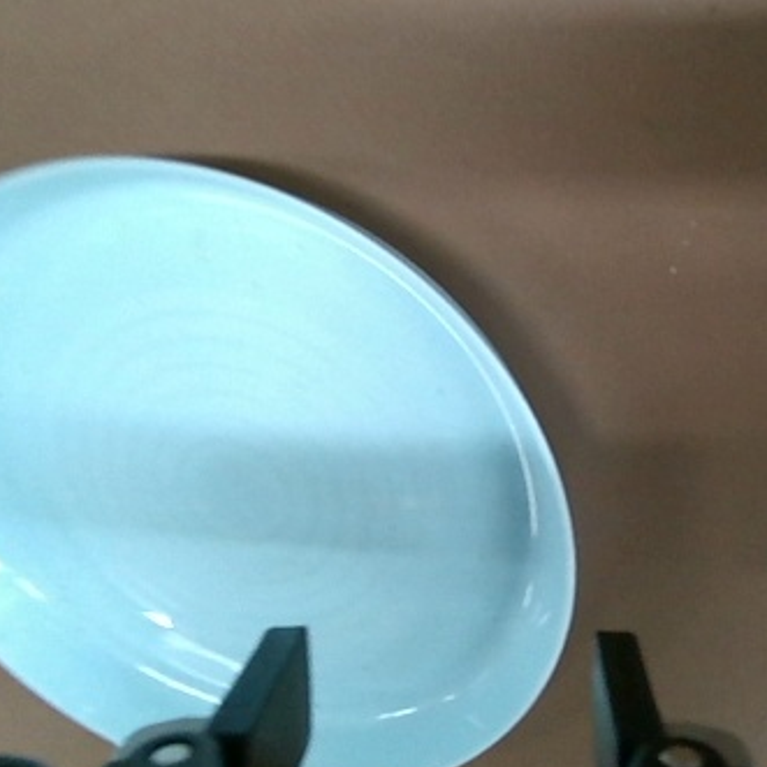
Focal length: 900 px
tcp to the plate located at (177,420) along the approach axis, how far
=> 74 mm
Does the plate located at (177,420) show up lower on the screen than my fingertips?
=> no
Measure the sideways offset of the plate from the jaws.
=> 76 mm left
